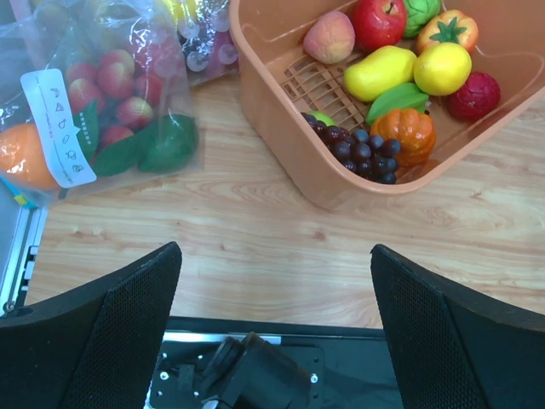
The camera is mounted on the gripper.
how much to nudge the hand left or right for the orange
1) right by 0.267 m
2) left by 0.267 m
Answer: 2
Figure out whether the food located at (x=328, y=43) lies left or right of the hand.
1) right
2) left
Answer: 1
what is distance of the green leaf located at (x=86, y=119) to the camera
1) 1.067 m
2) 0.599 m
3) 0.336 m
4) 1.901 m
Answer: 3
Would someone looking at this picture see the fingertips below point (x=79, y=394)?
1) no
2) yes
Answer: 1
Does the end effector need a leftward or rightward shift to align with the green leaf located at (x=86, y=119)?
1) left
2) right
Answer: 1
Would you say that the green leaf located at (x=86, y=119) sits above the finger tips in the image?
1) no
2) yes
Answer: 2
